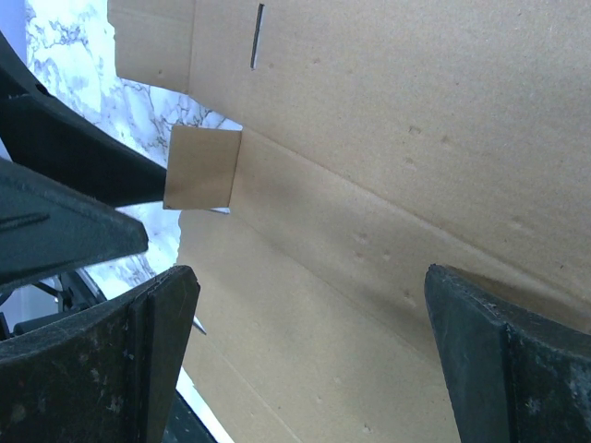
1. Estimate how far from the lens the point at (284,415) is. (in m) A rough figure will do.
The point at (284,415) sits about 0.22 m away.
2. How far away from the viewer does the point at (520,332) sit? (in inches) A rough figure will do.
It's about 3 in away.
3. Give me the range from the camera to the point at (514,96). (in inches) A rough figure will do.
Estimated at 5 in.
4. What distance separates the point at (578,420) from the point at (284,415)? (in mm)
About 191 mm, straight-line.
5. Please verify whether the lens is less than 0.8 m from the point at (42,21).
Yes.
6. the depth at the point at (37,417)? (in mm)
Roughly 71 mm from the viewpoint.
